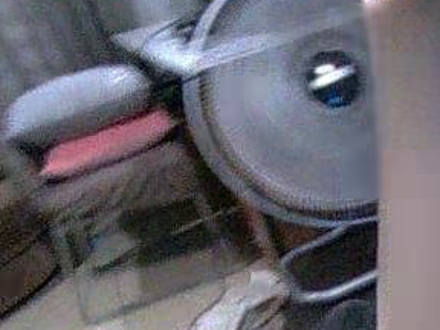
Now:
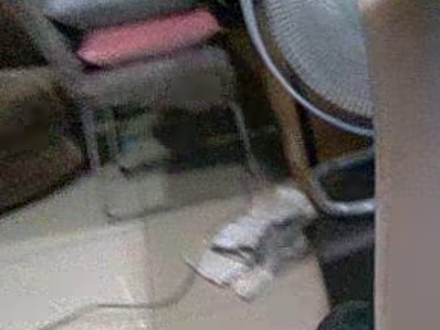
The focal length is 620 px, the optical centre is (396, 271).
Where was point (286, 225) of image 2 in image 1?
[261, 307]
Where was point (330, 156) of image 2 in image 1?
[295, 244]
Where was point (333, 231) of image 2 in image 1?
[306, 319]
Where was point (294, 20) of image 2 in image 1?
[243, 130]
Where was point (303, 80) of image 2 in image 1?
[259, 183]
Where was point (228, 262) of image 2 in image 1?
out of view
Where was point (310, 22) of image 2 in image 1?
[259, 129]
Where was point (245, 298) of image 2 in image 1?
out of view
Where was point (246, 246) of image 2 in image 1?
out of view
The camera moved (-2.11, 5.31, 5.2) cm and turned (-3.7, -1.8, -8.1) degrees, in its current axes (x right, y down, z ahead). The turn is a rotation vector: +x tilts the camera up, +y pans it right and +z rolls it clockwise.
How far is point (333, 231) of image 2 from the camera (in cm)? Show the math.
In image 1: (306, 319)
Lens distortion: small
With the camera's turn undone = (306, 319) rotated by (3.7, 1.8, 8.1) degrees = (323, 267)
Shift in y = 267 - 231 = 36 px
Pixels from centre = 267 - 271 = -4 px
Depth = (focal length · move down - pixels from centre · move ahead) / shift = (620 · 5.31 - (-4) · 5.2) / 36 = (3292.2 - (-20.8)) / 36 = 3313 / 36 = 92.0 cm
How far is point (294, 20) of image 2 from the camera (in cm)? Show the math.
In image 1: (243, 130)
Lens distortion: small
With the camera's turn undone = (243, 130) rotated by (3.7, 1.8, 8.1) degrees = (285, 69)
Shift in y = 69 - 20 = 49 px
Pixels from centre = 69 - 271 = -202 px
Depth = (focal length · move down - pixels from centre · move ahead) / shift = (620 · 5.31 - (-202) · 5.2) / 49 = (3292.2 - (-1050.4)) / 49 = 4342.6 / 49 = 88.6 cm
